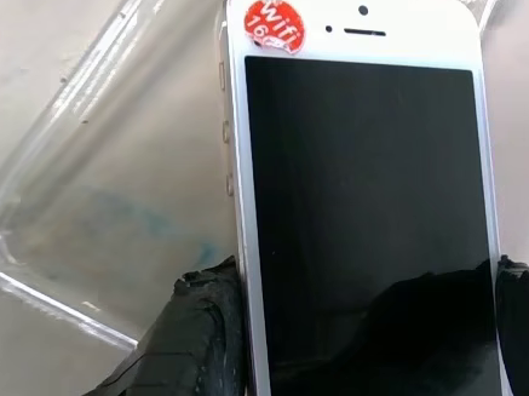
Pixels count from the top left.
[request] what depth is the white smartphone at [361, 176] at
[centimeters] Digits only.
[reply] 9
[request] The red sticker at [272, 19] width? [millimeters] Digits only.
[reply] 11
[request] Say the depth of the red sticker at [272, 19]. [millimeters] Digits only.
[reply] 90
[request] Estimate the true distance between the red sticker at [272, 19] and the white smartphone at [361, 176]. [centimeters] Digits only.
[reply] 3
